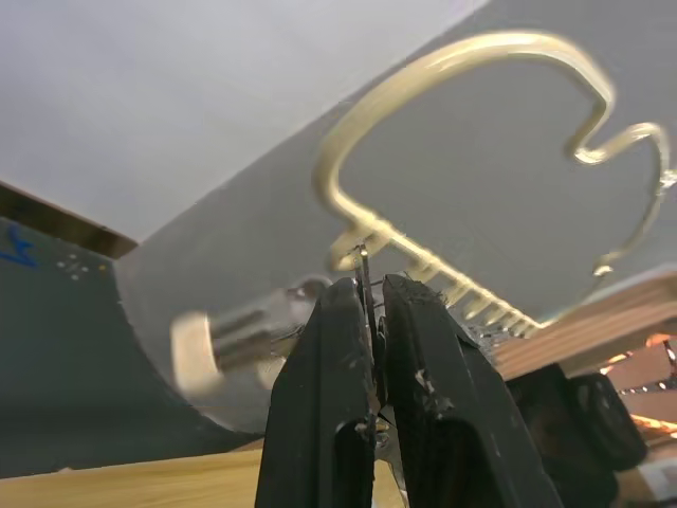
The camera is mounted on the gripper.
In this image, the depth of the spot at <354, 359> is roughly 0.067 meters.
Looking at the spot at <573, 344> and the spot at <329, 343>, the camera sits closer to the spot at <329, 343>.
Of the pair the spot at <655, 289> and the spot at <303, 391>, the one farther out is the spot at <655, 289>.
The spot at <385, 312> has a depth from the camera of 0.090 meters.
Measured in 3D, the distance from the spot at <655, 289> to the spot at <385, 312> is 0.488 meters.
